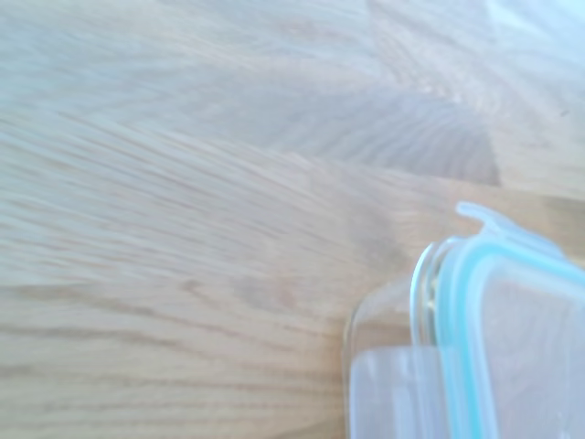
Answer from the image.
For the surface at (126, 419) versus the surface at (370, 40), closer to the camera is the surface at (126, 419).
Between the surface at (168, 348) and the surface at (341, 280), the one that comes first in depth is the surface at (168, 348).
In camera coordinates, the surface at (507, 21) has a depth of 432 mm.
